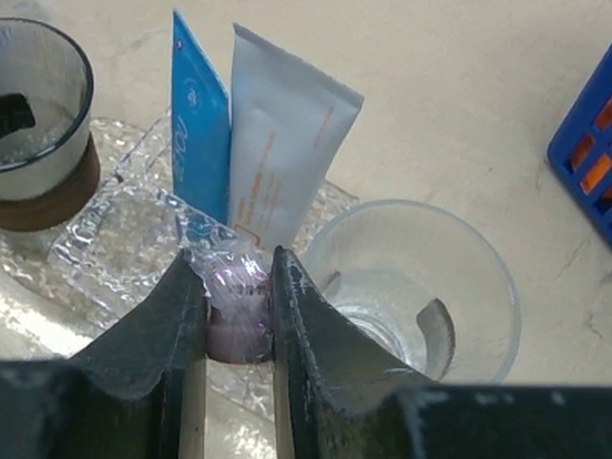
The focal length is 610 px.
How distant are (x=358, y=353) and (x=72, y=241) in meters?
0.191

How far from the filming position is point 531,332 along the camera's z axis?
35.3 centimetres

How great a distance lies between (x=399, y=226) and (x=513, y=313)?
5.4 cm

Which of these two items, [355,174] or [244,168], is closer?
[244,168]

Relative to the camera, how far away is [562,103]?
1.407ft

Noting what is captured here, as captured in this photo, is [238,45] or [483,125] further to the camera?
[483,125]

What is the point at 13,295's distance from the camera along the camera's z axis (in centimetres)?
31.7

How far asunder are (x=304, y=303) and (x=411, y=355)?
0.659 ft

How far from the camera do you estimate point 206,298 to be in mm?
118

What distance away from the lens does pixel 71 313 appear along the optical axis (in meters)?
0.318

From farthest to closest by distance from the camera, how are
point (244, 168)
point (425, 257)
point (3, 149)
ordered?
point (3, 149)
point (425, 257)
point (244, 168)

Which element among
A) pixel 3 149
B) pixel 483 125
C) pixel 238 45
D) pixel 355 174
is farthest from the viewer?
pixel 483 125

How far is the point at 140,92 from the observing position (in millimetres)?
384

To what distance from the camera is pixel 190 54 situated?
21.6cm

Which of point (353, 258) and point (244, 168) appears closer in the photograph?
point (244, 168)

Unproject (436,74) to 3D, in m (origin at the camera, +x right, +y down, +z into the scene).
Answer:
(0.090, -0.108, 0.424)

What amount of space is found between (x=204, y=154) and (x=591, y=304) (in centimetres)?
24.9

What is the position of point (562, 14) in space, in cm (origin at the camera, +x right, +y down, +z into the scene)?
(19.4, -16.4, 46.8)

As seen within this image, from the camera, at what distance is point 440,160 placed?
39.4 cm

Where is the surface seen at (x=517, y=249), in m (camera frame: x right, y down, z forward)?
(0.125, 0.011, 0.374)

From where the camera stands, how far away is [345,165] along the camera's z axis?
0.382m

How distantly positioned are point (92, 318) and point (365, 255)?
153mm

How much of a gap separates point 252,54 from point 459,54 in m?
0.277
